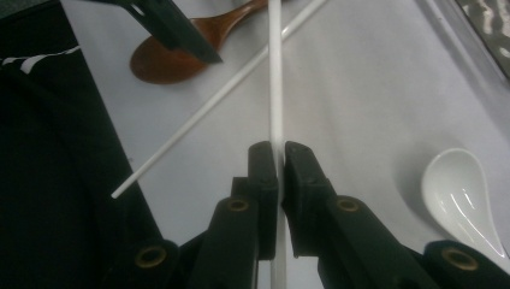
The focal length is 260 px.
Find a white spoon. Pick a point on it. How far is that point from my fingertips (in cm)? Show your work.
Where the fingertips would meet: pixel (275, 160), depth ≈ 11.2 cm
White spoon: pixel (454, 183), depth ≈ 16.2 cm
Ahead = object depth - fingertip depth = 16.2 - 11.2 = 5.0 cm
Right of the fingertips ≈ 11.6 cm
Down from the fingertips ≈ 1.8 cm
Distance = √(ahead² + right² + down²) = √(5.0² + 11.6² + 1.8²) = 12.8 cm
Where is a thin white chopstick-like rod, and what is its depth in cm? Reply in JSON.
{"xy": [183, 130], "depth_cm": 18.5}
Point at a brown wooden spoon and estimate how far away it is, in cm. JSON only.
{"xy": [161, 65], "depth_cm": 17.5}
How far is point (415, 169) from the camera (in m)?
0.179
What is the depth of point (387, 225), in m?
0.176
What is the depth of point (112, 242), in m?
0.224
